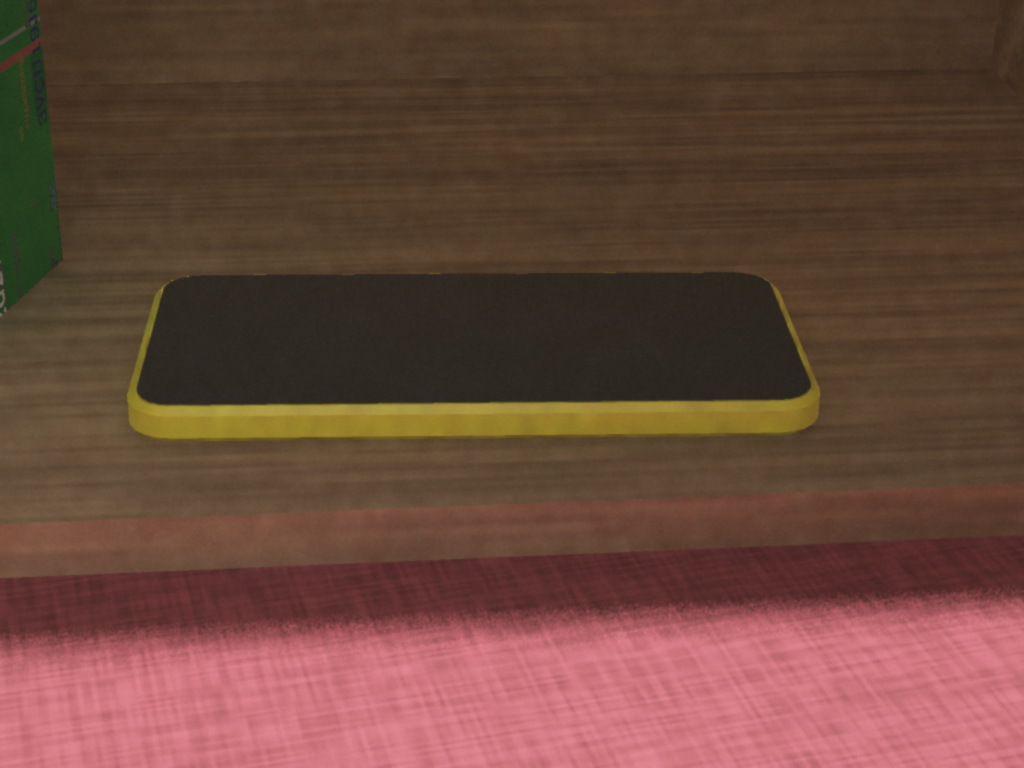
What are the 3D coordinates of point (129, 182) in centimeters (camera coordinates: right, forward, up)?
(-10.4, 53.3, 5.5)

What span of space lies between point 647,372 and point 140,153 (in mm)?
202

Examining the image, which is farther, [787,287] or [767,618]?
[787,287]

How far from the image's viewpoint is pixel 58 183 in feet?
1.743

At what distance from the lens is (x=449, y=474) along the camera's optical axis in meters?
0.391

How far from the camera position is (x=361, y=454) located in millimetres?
398

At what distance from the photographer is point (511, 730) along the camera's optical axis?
336mm

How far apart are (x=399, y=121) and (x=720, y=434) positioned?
0.688ft

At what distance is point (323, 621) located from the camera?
365mm

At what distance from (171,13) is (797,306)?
0.779ft

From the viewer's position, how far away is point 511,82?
0.615m

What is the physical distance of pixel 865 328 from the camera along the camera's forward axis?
17.95 inches

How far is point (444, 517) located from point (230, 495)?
0.042 m

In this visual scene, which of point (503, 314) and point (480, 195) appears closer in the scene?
point (503, 314)

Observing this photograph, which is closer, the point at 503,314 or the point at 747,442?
the point at 747,442

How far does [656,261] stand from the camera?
48.9cm

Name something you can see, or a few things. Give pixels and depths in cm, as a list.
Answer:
- phone [470, 357]: 42.0 cm

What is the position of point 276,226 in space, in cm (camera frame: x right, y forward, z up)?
(-6.1, 50.6, 4.1)
